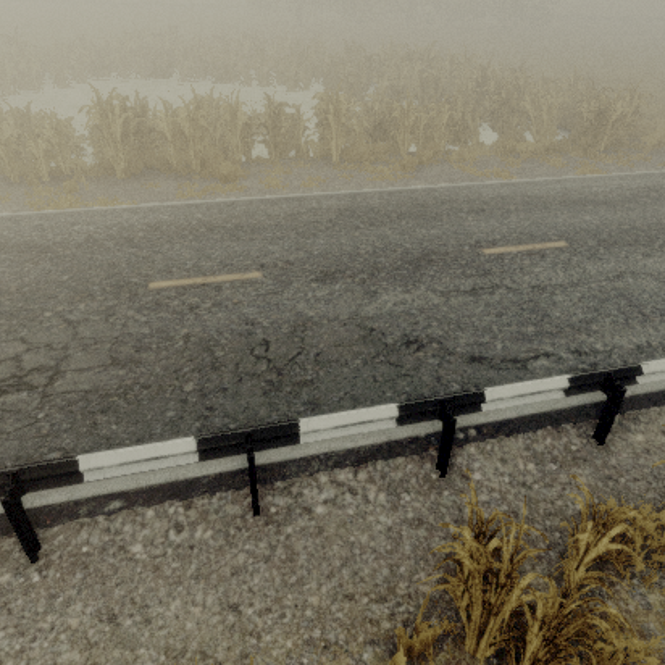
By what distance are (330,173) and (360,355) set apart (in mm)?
7743

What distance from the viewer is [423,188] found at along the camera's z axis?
480 inches

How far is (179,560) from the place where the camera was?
5.09 metres

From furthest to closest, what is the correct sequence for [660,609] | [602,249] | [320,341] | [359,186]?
[359,186], [602,249], [320,341], [660,609]

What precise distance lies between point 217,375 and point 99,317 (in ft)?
7.31

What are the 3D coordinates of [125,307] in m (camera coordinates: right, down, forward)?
(-3.06, -0.41, 7.80)

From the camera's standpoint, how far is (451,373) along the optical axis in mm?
6834

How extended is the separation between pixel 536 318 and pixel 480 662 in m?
4.82

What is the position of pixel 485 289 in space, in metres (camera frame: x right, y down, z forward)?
(2.52, -0.73, 8.35)

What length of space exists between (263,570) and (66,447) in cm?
257

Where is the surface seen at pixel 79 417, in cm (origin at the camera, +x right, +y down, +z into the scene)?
(-288, 93, 618)

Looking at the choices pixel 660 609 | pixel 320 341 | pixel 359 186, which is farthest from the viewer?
pixel 359 186

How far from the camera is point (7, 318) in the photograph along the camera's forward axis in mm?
7545

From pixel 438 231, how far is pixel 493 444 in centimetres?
513

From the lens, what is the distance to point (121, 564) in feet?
16.6

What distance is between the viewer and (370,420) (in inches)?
211

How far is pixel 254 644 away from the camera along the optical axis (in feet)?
14.9

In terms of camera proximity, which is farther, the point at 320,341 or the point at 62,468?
the point at 320,341

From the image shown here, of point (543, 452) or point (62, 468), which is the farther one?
point (543, 452)

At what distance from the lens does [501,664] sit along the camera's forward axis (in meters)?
4.42

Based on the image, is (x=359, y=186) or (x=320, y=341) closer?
(x=320, y=341)
